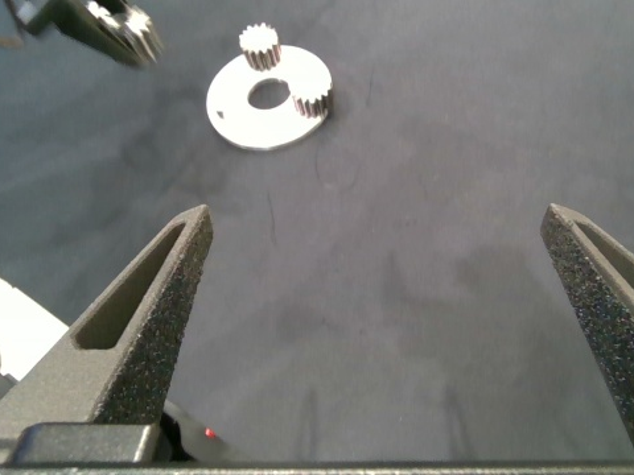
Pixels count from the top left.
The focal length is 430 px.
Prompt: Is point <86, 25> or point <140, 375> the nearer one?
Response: Point <140, 375>, I think.

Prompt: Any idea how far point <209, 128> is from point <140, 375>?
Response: The distance is about 41.8 cm.

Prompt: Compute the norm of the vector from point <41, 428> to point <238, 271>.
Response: It comes to 32.4 cm.

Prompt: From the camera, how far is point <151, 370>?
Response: Depth: 8.4 cm.

